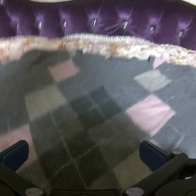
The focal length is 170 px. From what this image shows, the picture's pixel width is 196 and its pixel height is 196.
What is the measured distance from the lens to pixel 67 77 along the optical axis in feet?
0.895

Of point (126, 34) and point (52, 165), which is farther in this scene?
point (126, 34)

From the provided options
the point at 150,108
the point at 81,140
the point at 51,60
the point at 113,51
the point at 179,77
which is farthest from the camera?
the point at 113,51

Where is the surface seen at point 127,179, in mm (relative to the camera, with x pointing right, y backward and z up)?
(26, -128, -67)

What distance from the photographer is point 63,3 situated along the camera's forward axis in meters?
0.481

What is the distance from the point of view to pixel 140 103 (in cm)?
21.8

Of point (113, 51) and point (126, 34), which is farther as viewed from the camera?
point (126, 34)

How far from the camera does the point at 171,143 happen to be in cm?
15.9

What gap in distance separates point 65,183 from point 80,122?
0.077 m

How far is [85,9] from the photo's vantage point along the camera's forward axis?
47.3cm

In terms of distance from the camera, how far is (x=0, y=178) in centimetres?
5.9

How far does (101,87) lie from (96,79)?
0.025 m

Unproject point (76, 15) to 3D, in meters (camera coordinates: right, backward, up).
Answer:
(-0.064, -0.486, 0.256)

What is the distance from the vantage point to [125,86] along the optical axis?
255 mm

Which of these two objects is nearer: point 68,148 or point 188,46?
point 68,148

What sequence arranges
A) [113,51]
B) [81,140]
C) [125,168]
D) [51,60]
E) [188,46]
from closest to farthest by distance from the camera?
1. [125,168]
2. [81,140]
3. [51,60]
4. [113,51]
5. [188,46]

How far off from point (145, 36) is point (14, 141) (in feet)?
1.483

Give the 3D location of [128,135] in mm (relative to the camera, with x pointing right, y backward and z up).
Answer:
(32, -171, -39)

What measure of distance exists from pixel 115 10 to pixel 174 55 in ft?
0.703

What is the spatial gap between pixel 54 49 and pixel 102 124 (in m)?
0.247

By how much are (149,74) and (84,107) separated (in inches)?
5.62

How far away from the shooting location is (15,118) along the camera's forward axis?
0.191 m

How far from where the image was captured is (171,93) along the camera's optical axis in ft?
0.785
